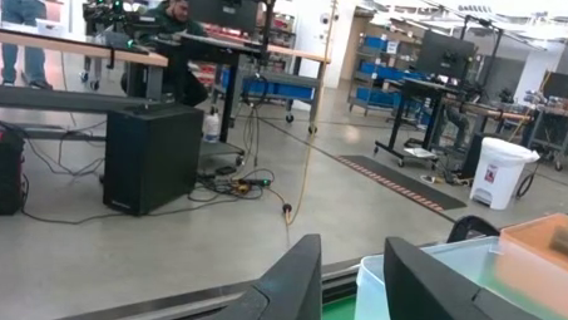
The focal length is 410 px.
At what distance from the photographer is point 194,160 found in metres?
2.817

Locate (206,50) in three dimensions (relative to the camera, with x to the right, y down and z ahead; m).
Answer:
(-0.563, -0.799, 3.092)

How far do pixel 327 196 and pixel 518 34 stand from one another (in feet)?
12.541

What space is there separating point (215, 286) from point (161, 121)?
972 millimetres

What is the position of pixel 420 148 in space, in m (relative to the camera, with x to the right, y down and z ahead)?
(1.724, -0.141, 5.006)

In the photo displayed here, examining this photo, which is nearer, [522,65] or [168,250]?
[168,250]

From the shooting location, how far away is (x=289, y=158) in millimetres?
4080

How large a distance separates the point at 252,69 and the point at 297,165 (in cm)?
98.6

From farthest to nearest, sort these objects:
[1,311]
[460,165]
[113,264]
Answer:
[460,165]
[113,264]
[1,311]

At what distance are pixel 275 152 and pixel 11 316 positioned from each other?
2.881 metres

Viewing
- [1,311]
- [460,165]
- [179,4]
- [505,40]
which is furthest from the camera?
[505,40]

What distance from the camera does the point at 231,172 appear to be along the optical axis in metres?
3.398

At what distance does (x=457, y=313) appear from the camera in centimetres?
6.3

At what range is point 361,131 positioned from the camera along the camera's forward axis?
5777 mm

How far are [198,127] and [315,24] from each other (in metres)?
3.324

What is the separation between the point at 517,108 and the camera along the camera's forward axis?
5.029 m

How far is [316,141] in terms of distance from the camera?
495.3 cm

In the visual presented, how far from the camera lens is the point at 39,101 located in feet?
6.381

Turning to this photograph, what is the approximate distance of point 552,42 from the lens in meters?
5.053

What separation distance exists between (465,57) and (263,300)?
5134 millimetres

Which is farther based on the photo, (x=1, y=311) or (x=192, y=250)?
(x=192, y=250)

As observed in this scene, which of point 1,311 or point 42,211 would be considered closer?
point 1,311

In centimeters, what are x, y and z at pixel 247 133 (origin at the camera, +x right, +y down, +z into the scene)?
(-39.6, -29.0, 464.1)
